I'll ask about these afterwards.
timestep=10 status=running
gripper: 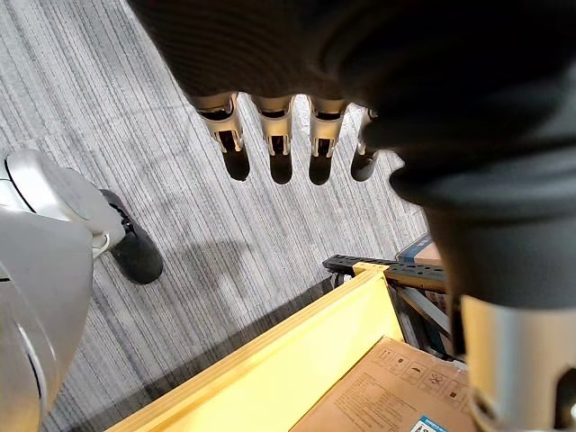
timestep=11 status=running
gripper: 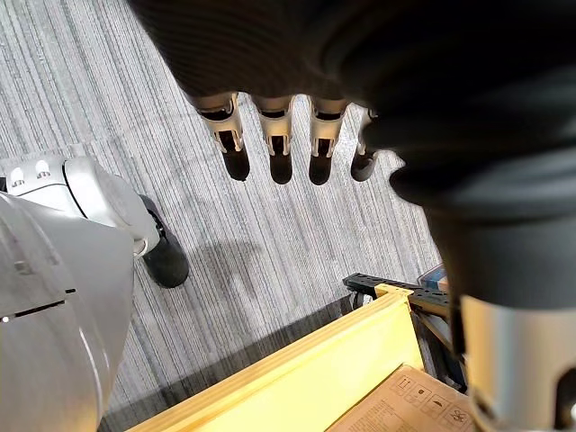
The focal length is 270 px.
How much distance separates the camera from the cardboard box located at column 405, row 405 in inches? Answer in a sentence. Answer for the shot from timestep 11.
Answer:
The scene depth at the cardboard box located at column 405, row 405 is 17.6 in.
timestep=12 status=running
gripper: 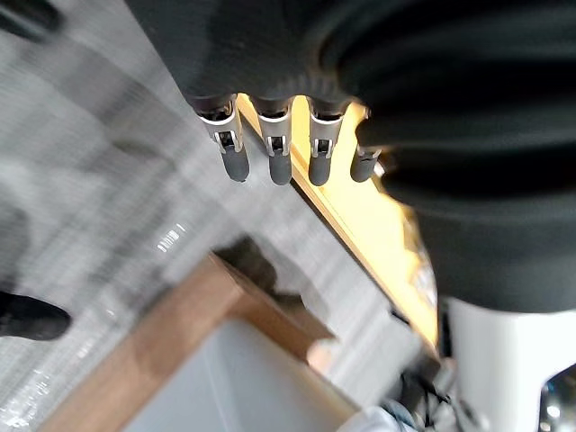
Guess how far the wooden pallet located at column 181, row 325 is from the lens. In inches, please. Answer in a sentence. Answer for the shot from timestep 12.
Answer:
From where the picture was taken, the wooden pallet located at column 181, row 325 is about 20.9 in away.
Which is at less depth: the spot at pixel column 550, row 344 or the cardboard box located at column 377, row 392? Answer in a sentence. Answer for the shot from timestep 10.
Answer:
Of the spot at pixel column 550, row 344 and the cardboard box located at column 377, row 392, the one in front from the camera's view is the spot at pixel column 550, row 344.
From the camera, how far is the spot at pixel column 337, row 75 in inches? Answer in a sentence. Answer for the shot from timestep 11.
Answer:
The spot at pixel column 337, row 75 has a depth from the camera of 2.4 in.
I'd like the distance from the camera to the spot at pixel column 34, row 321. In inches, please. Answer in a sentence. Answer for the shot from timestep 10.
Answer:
The scene depth at the spot at pixel column 34, row 321 is 6.0 in.
